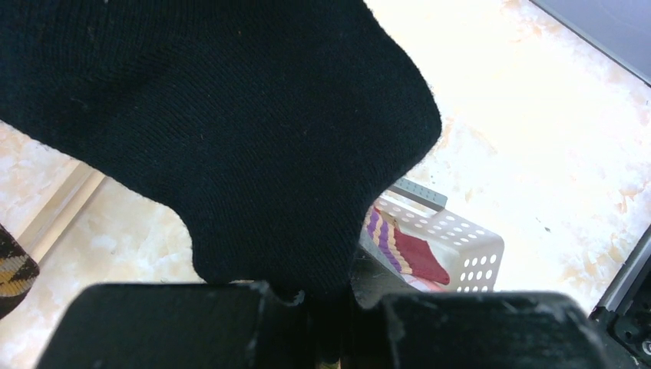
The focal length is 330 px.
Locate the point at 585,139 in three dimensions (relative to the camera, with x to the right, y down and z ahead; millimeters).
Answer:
(329, -58, 424)

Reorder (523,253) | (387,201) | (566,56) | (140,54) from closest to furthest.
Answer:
(140,54) → (387,201) → (523,253) → (566,56)

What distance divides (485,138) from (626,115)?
20.7cm

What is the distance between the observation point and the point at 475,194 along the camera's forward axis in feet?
1.275

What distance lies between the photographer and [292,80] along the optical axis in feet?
0.260

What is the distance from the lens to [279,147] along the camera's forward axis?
7.9 centimetres

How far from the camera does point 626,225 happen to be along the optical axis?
1.276ft

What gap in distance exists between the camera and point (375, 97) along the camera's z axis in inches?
3.29

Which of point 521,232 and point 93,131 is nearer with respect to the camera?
point 93,131

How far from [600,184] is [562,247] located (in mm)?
105

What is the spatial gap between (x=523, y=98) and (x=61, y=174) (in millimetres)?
568

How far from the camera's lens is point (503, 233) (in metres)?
0.376

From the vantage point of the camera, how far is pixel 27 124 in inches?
2.87

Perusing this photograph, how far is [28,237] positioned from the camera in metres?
0.305

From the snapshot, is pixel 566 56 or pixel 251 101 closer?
pixel 251 101

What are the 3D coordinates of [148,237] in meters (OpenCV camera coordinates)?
(-0.192, 0.055, 0.347)

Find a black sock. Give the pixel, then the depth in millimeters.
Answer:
(229,116), 76 millimeters

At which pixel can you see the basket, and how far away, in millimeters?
(475, 261), 323 millimeters

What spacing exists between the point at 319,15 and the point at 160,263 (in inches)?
13.17
